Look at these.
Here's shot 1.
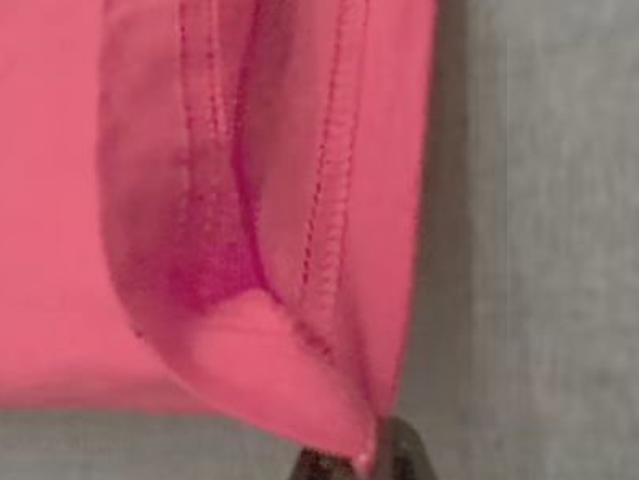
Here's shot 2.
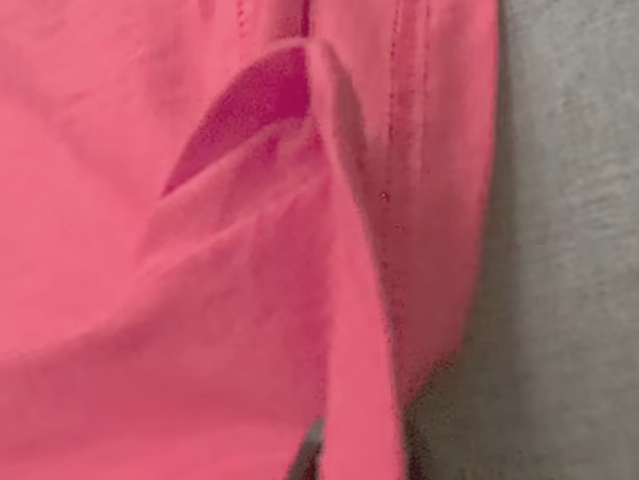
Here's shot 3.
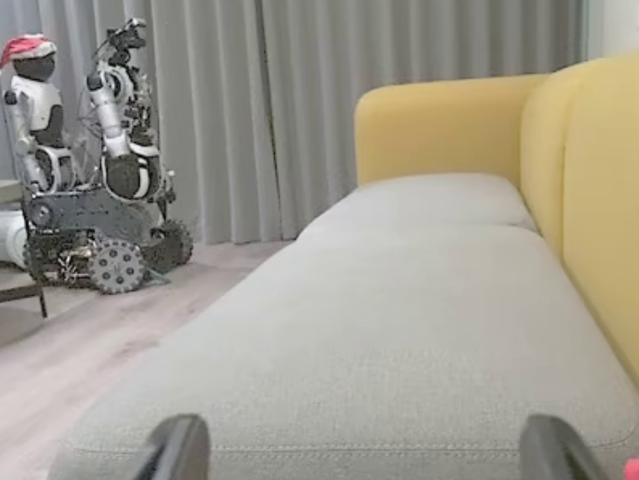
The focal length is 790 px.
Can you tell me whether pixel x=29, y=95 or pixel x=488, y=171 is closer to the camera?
pixel x=488, y=171

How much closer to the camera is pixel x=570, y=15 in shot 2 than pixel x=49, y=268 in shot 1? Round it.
3 centimetres

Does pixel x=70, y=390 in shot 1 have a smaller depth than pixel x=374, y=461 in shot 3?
yep

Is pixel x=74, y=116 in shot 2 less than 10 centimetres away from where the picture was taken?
nope

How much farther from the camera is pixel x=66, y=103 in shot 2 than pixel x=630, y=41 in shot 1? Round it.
9 centimetres

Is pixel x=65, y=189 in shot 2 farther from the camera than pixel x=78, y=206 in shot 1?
yep

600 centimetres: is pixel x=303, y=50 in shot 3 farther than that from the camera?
nope

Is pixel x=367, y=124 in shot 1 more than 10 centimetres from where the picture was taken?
yep

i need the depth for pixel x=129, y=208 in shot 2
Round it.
17 centimetres

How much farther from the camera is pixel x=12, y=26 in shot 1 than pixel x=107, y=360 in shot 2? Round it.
4 centimetres

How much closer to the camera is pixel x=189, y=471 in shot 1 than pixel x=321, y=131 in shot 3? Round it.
363 centimetres

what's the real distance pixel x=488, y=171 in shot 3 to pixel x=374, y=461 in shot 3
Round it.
228 centimetres

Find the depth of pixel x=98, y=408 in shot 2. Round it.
15 centimetres

